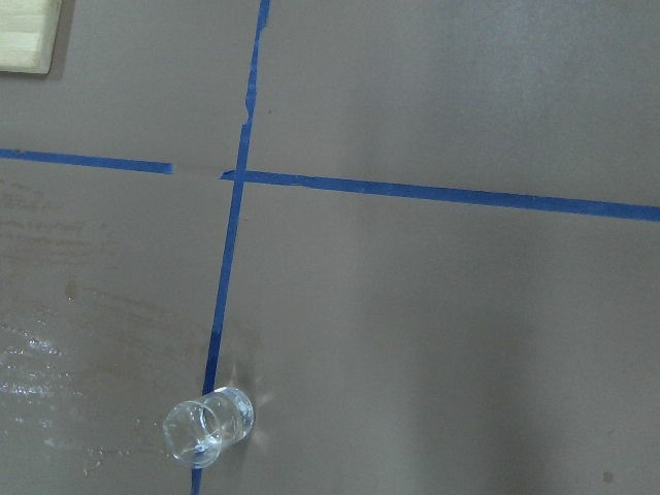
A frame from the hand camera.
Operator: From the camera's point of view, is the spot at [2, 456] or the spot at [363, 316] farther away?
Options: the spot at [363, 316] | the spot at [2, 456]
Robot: the spot at [2, 456]
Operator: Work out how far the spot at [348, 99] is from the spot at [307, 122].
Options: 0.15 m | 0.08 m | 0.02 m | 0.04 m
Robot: 0.04 m
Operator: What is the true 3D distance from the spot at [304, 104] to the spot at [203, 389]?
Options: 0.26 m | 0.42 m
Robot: 0.26 m
